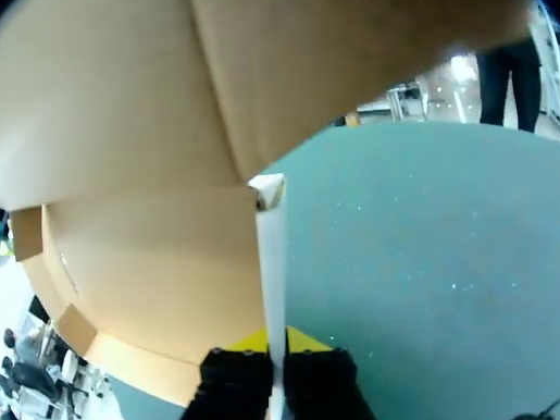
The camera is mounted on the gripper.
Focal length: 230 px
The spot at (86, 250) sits 11.1 centimetres from the camera.
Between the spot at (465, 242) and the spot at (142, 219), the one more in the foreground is the spot at (142, 219).
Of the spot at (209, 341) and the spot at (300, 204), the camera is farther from the spot at (300, 204).
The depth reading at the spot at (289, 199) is 35.5 centimetres.
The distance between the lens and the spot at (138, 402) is 17.6 centimetres.
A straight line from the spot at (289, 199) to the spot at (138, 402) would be 38.1 centimetres long.
